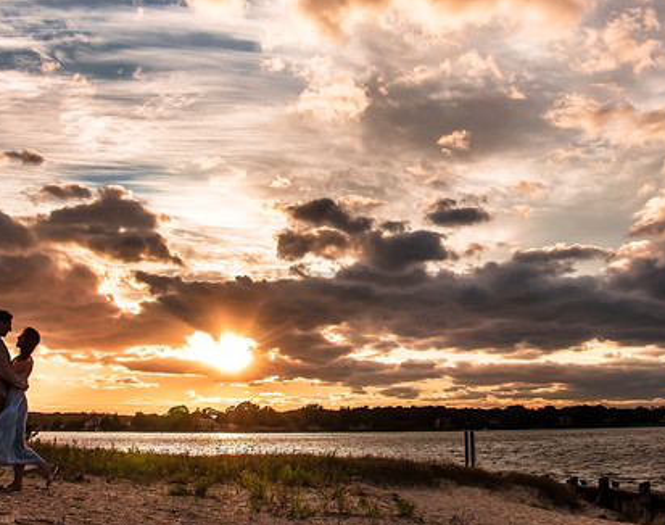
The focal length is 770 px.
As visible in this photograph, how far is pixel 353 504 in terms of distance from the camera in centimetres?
1786

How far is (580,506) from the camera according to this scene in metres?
29.9

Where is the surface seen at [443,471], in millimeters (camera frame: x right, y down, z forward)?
(4021, 7453, 27127)

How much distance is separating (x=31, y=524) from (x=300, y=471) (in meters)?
11.4

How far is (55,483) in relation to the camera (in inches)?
624

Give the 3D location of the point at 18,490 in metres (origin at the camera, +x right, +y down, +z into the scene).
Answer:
(-5.46, 3.99, 13.97)

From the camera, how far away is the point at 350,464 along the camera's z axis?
25.4 meters

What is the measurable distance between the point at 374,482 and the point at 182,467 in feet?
19.2

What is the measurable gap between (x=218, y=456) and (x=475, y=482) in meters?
9.20

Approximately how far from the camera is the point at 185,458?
78.1 ft

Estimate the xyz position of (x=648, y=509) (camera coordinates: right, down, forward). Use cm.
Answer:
(1253, 978, 2929)

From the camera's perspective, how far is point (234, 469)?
2211cm

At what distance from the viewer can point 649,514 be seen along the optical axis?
1142 inches

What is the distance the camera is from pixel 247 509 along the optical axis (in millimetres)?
15449

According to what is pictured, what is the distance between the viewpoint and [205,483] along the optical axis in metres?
17.8
